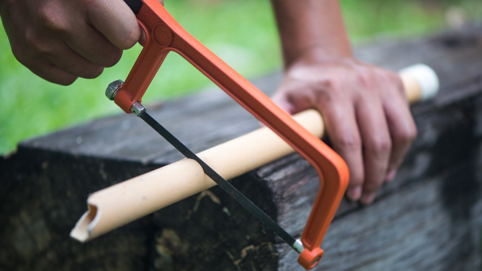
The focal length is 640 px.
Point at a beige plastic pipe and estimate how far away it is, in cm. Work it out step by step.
Position in the image: (219, 158)
Opposite edges: (70, 232), (434, 74)
Apparent span = √((434 − 70)² + (232 − 74)²) = 397 px
True span ≈ 33.0 cm
Distance from the camera = focal length × true span / apparent span = 640 × 33.0 / 397 = 53.2 cm
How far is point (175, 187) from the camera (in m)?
0.522
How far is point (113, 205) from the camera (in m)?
0.486
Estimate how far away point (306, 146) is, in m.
0.524
